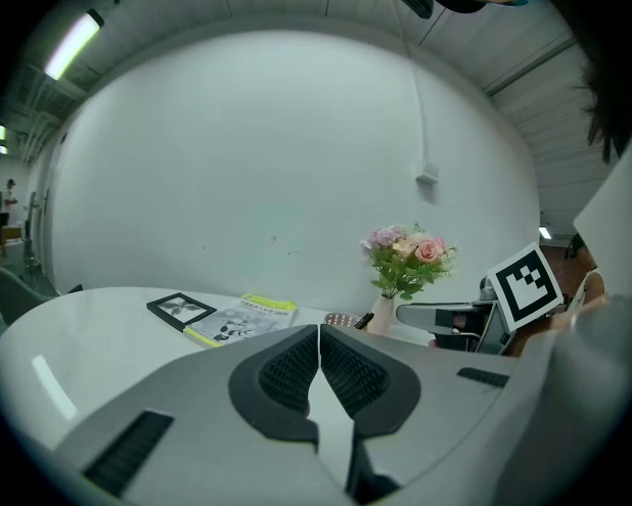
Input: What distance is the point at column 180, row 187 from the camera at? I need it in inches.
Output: 17.7
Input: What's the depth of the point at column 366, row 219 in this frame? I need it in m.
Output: 0.517
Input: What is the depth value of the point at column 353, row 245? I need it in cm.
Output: 52.2
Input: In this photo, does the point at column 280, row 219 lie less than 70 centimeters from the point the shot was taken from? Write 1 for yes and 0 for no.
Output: 1
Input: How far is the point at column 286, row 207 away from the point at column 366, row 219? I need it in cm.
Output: 27.5
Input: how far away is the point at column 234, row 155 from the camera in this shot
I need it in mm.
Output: 457
